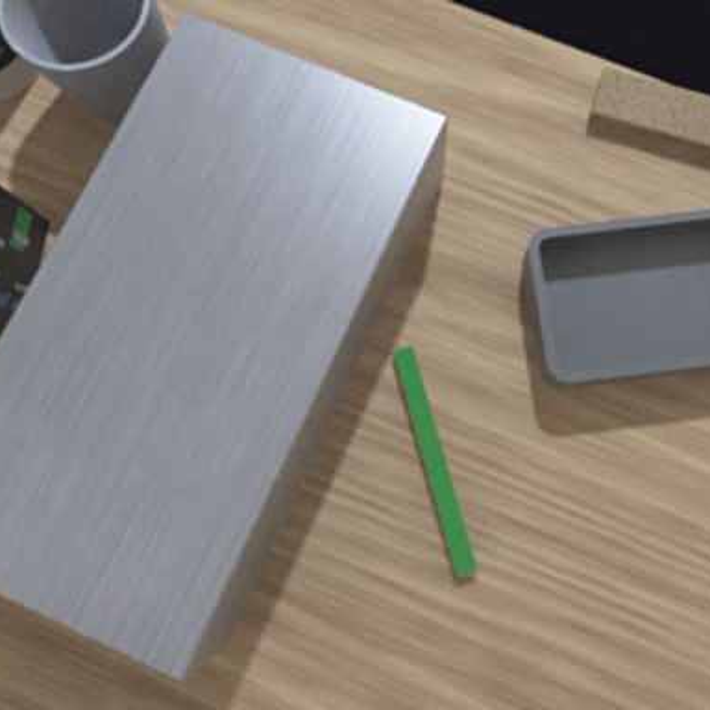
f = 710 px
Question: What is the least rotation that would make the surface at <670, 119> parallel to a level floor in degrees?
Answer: 0 degrees

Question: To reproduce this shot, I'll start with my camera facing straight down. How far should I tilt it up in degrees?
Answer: 12 degrees

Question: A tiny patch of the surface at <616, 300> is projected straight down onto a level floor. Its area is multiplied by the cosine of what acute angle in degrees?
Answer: 0 degrees

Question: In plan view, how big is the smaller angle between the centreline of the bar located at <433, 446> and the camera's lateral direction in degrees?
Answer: 75 degrees

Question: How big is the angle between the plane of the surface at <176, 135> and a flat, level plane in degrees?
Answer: 0 degrees

